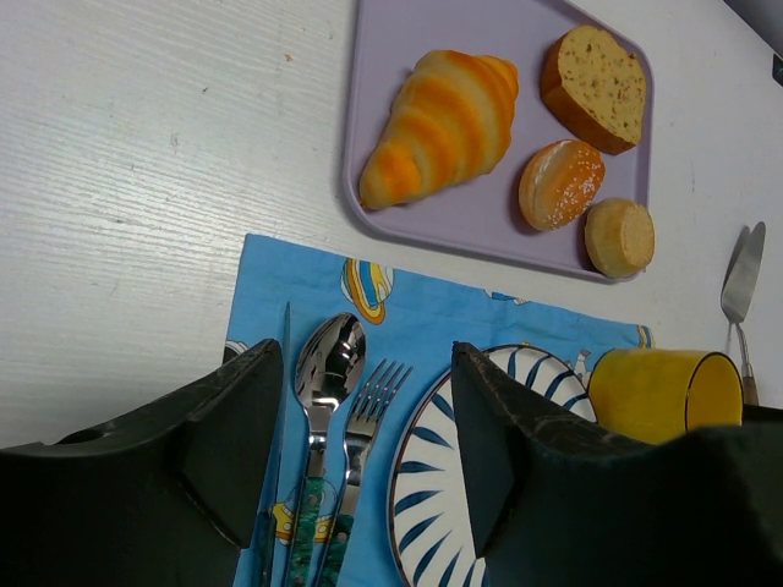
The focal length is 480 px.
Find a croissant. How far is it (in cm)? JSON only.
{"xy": [447, 133], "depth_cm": 28.7}
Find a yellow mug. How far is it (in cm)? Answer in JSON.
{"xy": [651, 394], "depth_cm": 36.3}
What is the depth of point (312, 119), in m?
0.291
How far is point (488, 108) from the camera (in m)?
0.294
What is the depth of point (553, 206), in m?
0.343
